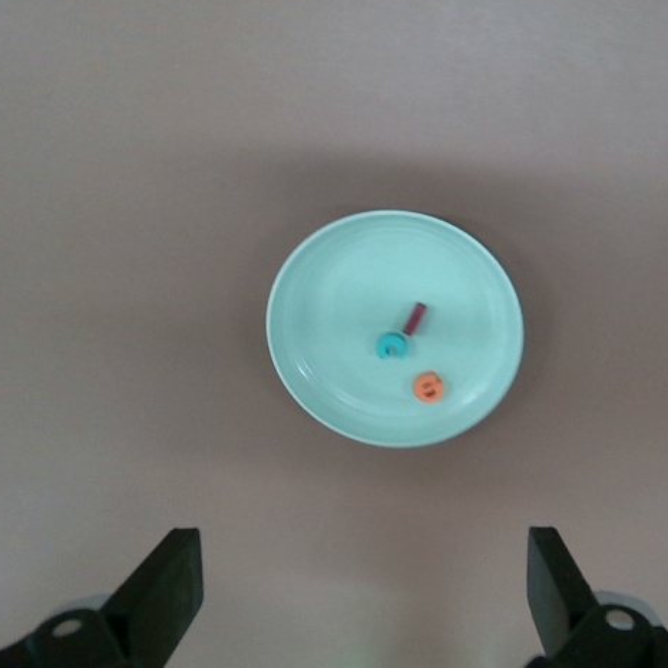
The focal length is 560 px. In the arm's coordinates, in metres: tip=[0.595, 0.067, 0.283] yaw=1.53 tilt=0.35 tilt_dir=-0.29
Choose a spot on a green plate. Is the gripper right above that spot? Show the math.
Green plate: pixel (327, 324)
Going straight down, the gripper lands at: (419, 258)
Error right in the image: about -0.073 m
Error up in the image: about -0.054 m
Image right, in the arm's axes = (cos(yaw), sin(yaw)) = (cos(1.53), sin(1.53)) = (0.041, 0.999)
Image up, in the arm's axes = (-sin(yaw), cos(yaw)) = (-0.999, 0.041)
Move = error right * image right + error up * image up = -0.073 * (0.041, 0.999) + (-0.054) * (-0.999, 0.041) = (0.051, -0.075) m
Goal = tip + move = (0.595, 0.067) + (0.051, -0.075) = (0.646, -0.008) m
Distance to move = sqrt(0.051^2 + (-0.075)^2) = 0.091 m
Lined up (within 0.02 m)? 0.091 >= 0.02, so no
